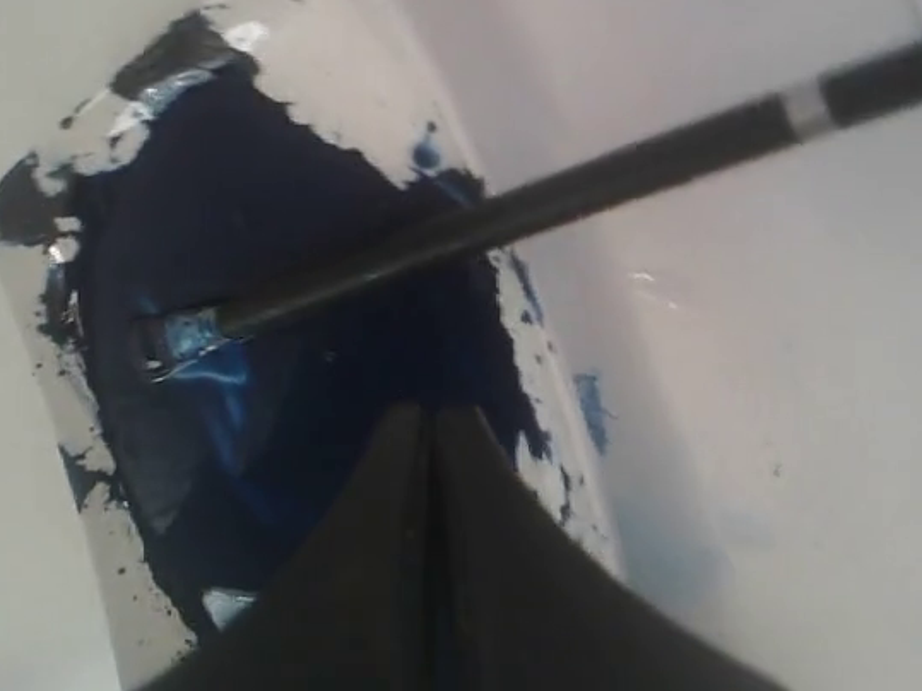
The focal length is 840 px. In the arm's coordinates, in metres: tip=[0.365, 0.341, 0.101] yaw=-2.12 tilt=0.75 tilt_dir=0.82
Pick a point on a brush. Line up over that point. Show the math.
Brush: pixel (553, 204)
Where the gripper would land: (698, 332)
Offset right in the image: about -0.038 m
Offset up in the image: about 0.025 m
Image right, in the arm's axes = (cos(yaw), sin(yaw)) = (cos(-2.12), sin(-2.12)) = (-0.522, -0.853)
Image up, in the arm's axes = (-sin(yaw), cos(yaw)) = (0.853, -0.522)
Move = offset right * image right + offset up * image up = -0.038 * (-0.522, -0.853) + 0.025 * (0.853, -0.522) = (0.041, 0.019) m
Target = tip + move = (0.365, 0.341) + (0.041, 0.019) = (0.406, 0.360) m
Distance to move = sqrt(0.041^2 + 0.019^2) = 0.045 m
Lined up to begin with (within 0.02 m)? 0.045 >= 0.02, so no
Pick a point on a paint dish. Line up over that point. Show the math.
Paint dish: pixel (332, 16)
Where the gripper would land: (698, 332)
Offset right in the image: about -0.098 m
Offset up in the image: about 0.069 m
Image right, in the arm's axes = (cos(yaw), sin(yaw)) = (cos(-2.12), sin(-2.12)) = (-0.522, -0.853)
Image up, in the arm's axes = (-sin(yaw), cos(yaw)) = (0.853, -0.522)
Move = offset right * image right + offset up * image up = -0.098 * (-0.522, -0.853) + 0.069 * (0.853, -0.522) = (0.110, 0.048) m
Target = tip + move = (0.365, 0.341) + (0.110, 0.048) = (0.475, 0.389) m
Distance to move = sqrt(0.110^2 + 0.048^2) = 0.120 m
Lined up to begin with (within 0.02 m)? 0.120 >= 0.02, so no
